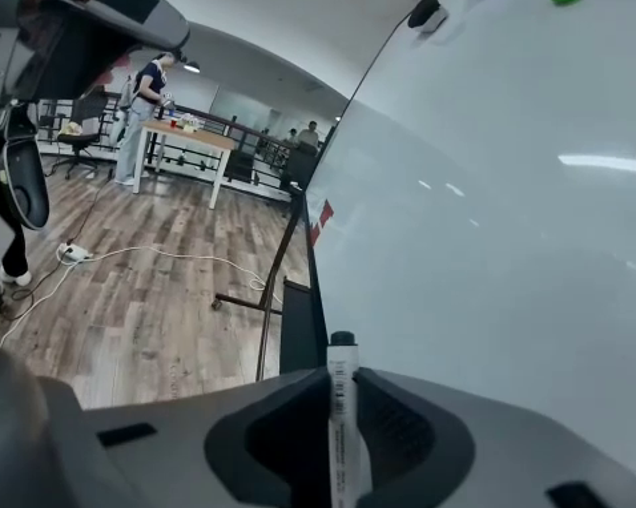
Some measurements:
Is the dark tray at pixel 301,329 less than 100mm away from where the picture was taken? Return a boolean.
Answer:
False
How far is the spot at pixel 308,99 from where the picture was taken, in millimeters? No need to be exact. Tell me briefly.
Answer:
The scene depth at the spot at pixel 308,99 is 3433mm.
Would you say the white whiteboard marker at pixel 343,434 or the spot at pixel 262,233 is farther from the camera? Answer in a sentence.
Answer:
In this photo, of the white whiteboard marker at pixel 343,434 and the spot at pixel 262,233, the more distant one is the spot at pixel 262,233.
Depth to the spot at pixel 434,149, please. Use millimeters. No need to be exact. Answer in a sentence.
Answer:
Measured from the camera, the spot at pixel 434,149 is 140mm away.
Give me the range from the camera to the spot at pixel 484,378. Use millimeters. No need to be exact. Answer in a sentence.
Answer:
From where the picture was taken, the spot at pixel 484,378 is about 58mm away.
